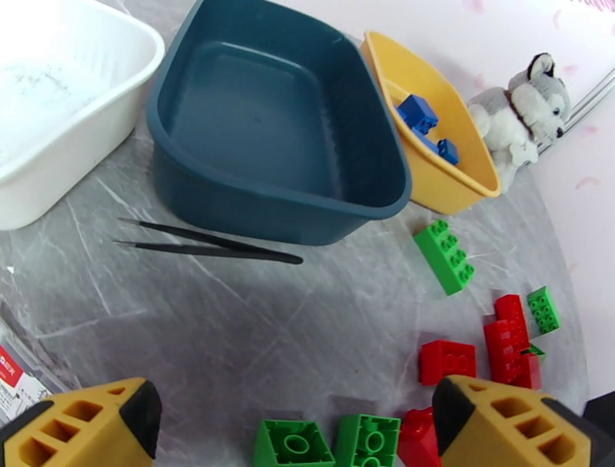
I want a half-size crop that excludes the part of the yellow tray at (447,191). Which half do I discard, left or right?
right
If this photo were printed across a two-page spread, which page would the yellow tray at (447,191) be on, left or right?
right
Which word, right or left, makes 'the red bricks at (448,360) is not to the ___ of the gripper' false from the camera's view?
right
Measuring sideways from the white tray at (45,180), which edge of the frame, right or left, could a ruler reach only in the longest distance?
right
